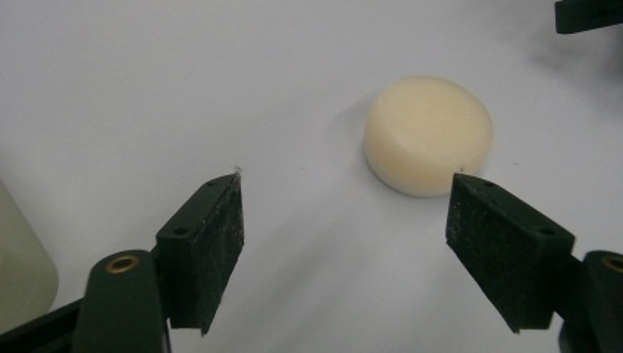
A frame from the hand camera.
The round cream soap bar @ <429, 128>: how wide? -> 61 mm.
